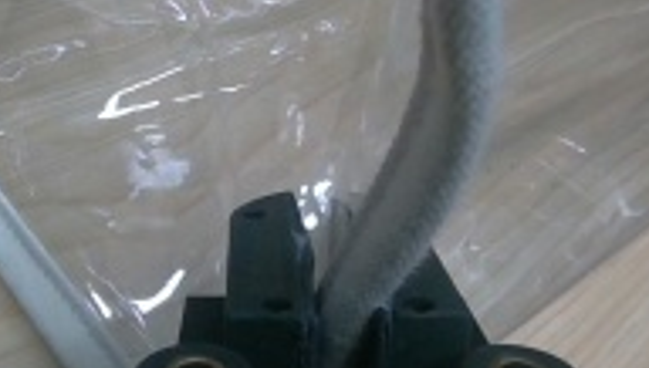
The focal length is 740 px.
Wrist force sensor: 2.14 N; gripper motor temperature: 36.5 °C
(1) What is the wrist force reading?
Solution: The wrist force sensor reads 2.14 N.
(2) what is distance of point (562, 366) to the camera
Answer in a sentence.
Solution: In camera coordinates, point (562, 366) has a depth of 77 mm.
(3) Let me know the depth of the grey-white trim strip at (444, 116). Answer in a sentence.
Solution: The camera is separated from the grey-white trim strip at (444, 116) by 81 mm.
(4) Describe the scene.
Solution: Black gripper jaws at the bottom of the view are around a bendy grey strip or tube with a textured surface. Behind it, shiny clear plastic lies over a light wood-look surface. A pale grey strip or edge runs along the lower left.
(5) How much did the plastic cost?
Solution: Can't tell from the photo.
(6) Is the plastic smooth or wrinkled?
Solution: It is wrinkled, with creases catching the light.
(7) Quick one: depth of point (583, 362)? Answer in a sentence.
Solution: Along the camera's viewing axis, point (583, 362) is 162 mm out.
